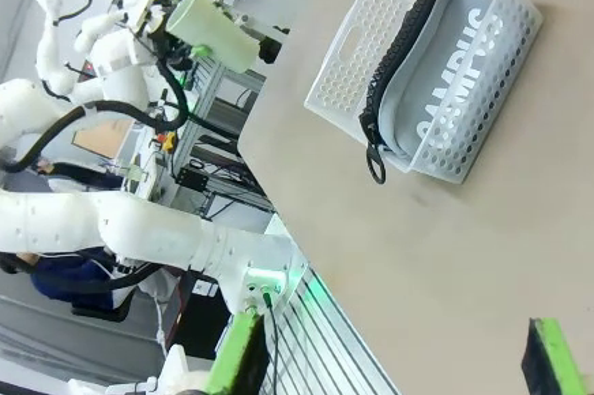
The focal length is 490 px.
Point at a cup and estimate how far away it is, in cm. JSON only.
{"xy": [210, 27], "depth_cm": 81.2}
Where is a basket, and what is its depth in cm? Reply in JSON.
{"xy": [379, 27], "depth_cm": 67.4}
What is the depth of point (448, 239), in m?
0.472
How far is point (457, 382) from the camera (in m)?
0.403
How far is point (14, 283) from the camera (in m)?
2.990
